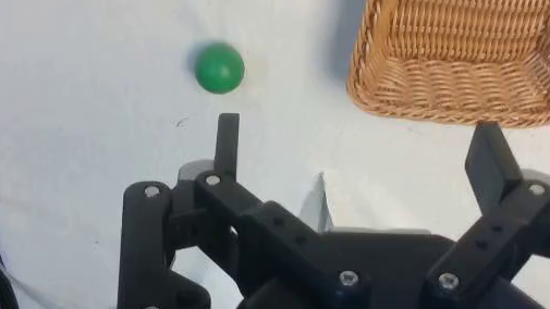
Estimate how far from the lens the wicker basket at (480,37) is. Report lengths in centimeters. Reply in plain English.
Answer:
The wicker basket at (480,37) lies at roughly 56.7 cm from the camera.
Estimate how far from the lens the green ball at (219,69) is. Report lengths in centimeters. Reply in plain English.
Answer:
The green ball at (219,69) lies at roughly 57.0 cm from the camera.
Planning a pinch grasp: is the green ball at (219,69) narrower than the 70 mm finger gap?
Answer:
Yes.
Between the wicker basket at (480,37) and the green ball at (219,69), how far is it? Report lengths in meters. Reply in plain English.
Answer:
The Euclidean distance from the green ball at (219,69) to the wicker basket at (480,37) measures 0.224 m.
